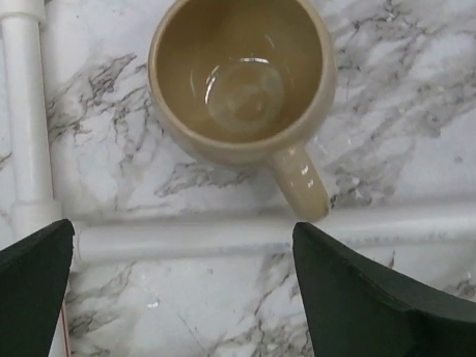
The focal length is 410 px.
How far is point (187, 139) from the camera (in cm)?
20.1
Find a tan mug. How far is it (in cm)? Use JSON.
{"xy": [242, 57], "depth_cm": 24.2}
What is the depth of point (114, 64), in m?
0.29
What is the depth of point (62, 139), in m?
0.30
